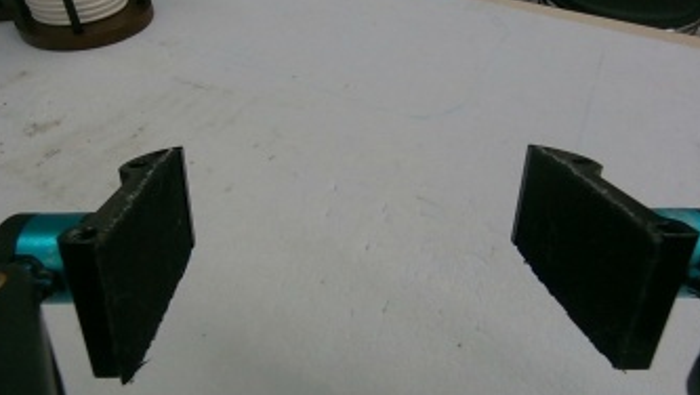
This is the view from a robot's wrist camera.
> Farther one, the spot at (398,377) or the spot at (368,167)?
The spot at (368,167)
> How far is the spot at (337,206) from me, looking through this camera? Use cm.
Roughly 23.2 centimetres
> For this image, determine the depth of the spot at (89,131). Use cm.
Roughly 26.7 centimetres
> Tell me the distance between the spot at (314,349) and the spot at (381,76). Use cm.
Roughly 20.8 centimetres
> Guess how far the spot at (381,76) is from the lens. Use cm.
Roughly 32.3 centimetres
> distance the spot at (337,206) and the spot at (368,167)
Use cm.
Roughly 3.5 centimetres
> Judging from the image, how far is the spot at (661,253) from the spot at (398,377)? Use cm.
Roughly 11.7 centimetres
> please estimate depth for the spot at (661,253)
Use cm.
Roughly 7.4 centimetres
